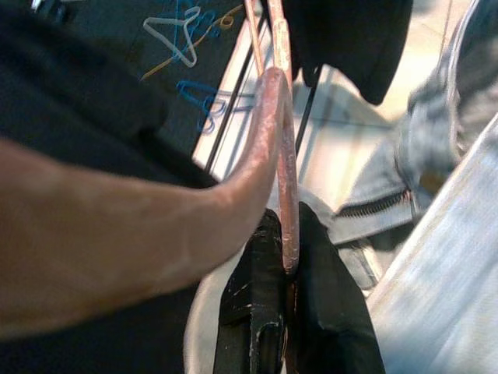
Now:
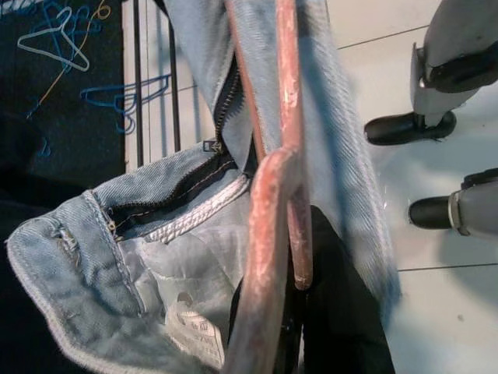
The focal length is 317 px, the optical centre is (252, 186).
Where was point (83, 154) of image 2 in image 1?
[159, 136]
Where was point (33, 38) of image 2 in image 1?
[158, 23]
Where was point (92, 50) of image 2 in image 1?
[204, 50]
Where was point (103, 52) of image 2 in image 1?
[212, 55]
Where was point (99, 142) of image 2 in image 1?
[177, 132]
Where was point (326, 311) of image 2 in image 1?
on the gripper
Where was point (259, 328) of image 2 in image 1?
moved
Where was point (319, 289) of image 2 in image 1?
on the gripper
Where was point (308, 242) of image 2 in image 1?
on the gripper
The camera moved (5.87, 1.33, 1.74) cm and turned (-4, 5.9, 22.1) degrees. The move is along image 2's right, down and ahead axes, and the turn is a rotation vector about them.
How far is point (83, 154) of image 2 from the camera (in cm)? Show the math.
Same point in image 1: (159, 136)
Lens distortion: small
With the camera's turn undone = (159, 136) rotated by (4, -5.9, -22.1) degrees = (105, 158)
Parallax in x = 105 - 83 = 22 px
Pixels from centre = 105 - 252 = -147 px
Depth = (focal length * move right - pixels from centre * move ahead) / parallax = (317 * 5.87 - (-147) * 1.74) / 22 = (1860.79 - (-255.78)) / 22 = 2116.57 / 22 = 96.2 cm
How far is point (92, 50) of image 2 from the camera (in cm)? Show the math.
Same point in image 1: (204, 50)
Lens distortion: small
With the camera's turn undone = (204, 50) rotated by (4, -5.9, -22.1) degrees = (113, 56)
Parallax in x = 113 - 92 = 21 px
Pixels from centre = 113 - 252 = -139 px
Depth = (focal length * move right - pixels from centre * move ahead) / parallax = (317 * 5.87 - (-139) * 1.74) / 21 = (1860.79 - (-241.86)) / 21 = 2102.65 / 21 = 100.1 cm
